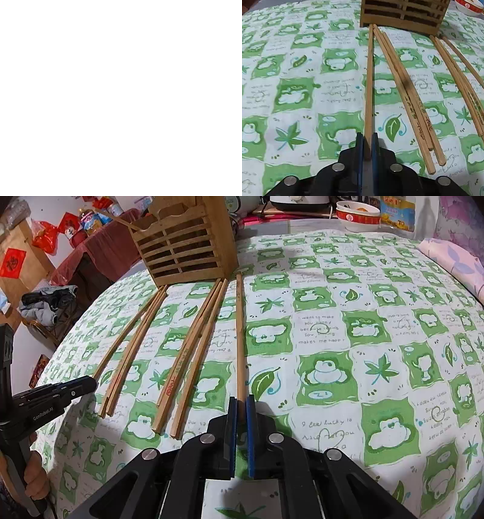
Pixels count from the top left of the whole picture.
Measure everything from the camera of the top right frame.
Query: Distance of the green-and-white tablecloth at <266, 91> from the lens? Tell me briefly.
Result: About 14.5 cm from the camera.
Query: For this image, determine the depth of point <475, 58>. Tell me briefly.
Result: 22.8 cm.
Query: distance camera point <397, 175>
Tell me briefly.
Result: Estimated at 7.2 cm.
